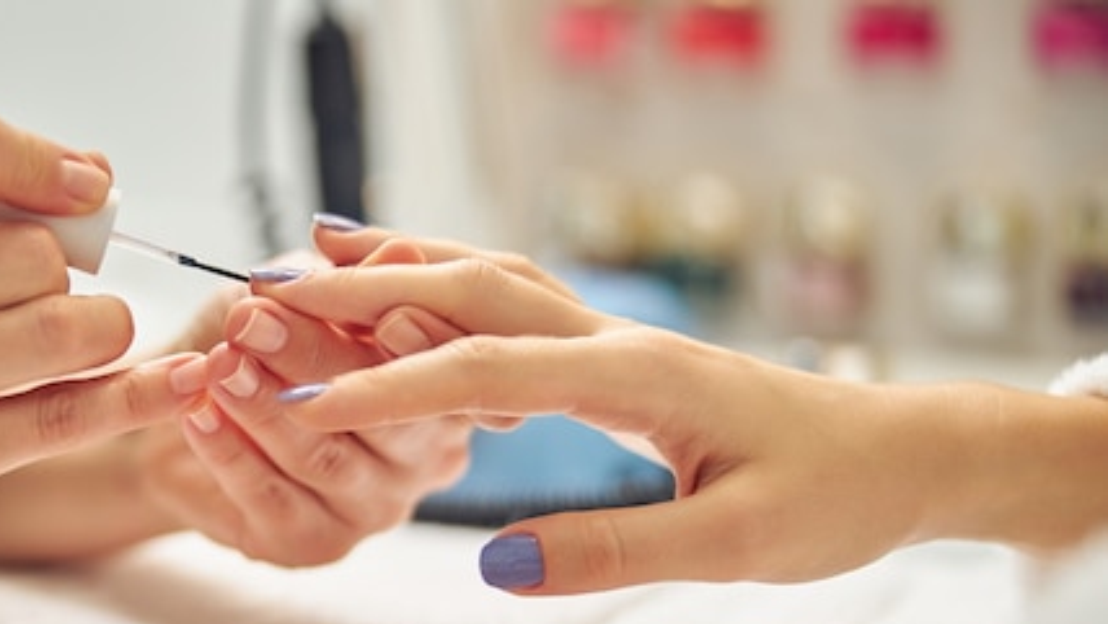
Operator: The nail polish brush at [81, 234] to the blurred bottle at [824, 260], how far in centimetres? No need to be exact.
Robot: 63 centimetres.
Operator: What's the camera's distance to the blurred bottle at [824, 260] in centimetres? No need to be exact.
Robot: 120 centimetres.
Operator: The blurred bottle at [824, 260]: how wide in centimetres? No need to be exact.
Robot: 4 centimetres.
